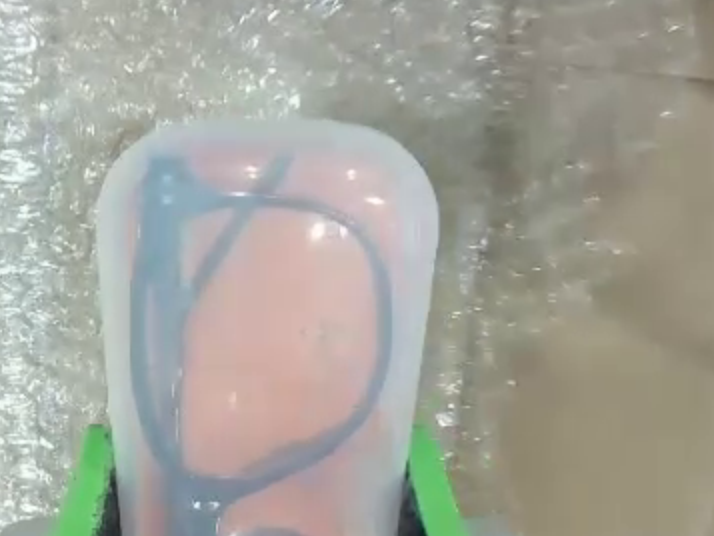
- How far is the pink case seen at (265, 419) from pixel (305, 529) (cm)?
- 2.4 centimeters.
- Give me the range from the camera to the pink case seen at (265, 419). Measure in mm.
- 122 millimeters.
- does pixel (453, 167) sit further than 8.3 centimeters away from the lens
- Yes.
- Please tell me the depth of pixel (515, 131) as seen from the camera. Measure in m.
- 0.186 meters.
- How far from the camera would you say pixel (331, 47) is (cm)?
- 17.4 centimeters.
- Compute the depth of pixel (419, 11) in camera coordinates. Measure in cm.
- 17.8 centimeters.
